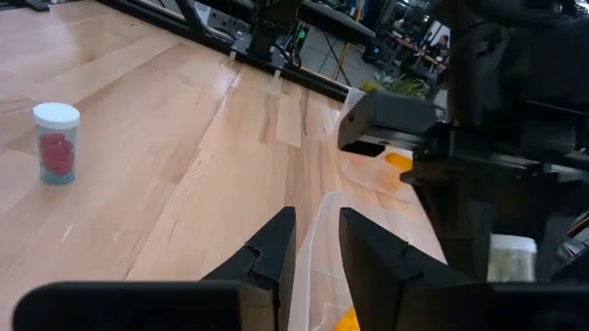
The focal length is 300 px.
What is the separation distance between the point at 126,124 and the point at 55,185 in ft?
0.39

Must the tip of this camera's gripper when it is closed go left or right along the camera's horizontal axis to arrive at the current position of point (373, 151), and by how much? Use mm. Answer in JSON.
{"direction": "right", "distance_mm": 37}

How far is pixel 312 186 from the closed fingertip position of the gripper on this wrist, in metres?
0.28

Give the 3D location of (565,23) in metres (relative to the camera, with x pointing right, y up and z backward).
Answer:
(0.123, 0.065, -0.134)

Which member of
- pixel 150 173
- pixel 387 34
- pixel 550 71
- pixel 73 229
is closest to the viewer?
pixel 550 71

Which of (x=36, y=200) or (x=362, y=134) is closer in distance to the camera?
(x=362, y=134)

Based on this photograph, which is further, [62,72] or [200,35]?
[200,35]

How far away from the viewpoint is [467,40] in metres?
0.17

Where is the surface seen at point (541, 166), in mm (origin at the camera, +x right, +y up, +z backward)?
(138, 0, -163)

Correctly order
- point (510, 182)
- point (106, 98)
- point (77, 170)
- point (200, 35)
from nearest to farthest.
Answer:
point (510, 182), point (77, 170), point (106, 98), point (200, 35)

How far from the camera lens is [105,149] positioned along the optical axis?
294mm

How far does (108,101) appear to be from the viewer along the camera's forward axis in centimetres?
35.9

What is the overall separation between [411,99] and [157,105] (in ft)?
1.14

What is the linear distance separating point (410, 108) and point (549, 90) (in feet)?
0.19

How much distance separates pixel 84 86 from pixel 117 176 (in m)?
0.17

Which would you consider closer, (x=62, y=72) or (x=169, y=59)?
(x=62, y=72)

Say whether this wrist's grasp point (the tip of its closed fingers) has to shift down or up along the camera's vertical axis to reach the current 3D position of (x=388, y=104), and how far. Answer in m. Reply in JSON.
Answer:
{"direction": "up", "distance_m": 0.050}

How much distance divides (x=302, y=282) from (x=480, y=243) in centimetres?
15.2

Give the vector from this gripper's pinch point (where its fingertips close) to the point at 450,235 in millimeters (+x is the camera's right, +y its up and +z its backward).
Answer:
(76, -19, -53)

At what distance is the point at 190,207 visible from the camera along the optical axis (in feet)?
0.92

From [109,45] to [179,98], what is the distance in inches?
6.77

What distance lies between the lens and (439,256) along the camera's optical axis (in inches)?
15.07

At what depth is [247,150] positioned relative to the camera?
395 millimetres

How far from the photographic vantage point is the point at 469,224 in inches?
6.08

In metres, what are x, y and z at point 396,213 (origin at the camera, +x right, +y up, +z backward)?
(0.147, -0.066, -0.422)

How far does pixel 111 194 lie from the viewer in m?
0.25

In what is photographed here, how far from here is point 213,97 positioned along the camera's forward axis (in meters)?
0.48
